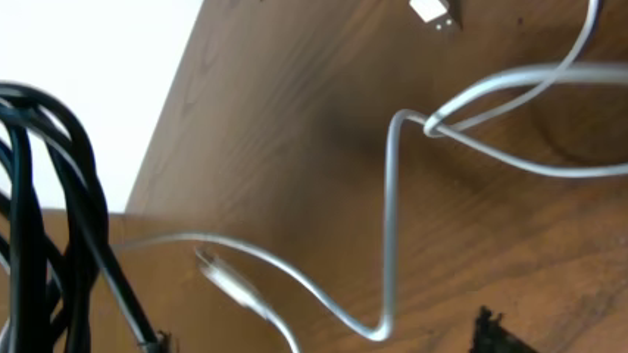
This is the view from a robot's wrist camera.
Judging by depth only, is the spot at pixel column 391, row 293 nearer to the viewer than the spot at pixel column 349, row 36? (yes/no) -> Yes
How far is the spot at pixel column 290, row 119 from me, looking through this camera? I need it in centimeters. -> About 38.4 centimetres
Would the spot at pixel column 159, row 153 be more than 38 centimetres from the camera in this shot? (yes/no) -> Yes
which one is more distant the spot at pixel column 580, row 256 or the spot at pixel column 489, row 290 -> The spot at pixel column 489, row 290
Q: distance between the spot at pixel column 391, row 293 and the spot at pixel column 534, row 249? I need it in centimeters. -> About 8.7 centimetres
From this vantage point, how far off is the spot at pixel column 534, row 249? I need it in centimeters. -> About 18.8 centimetres
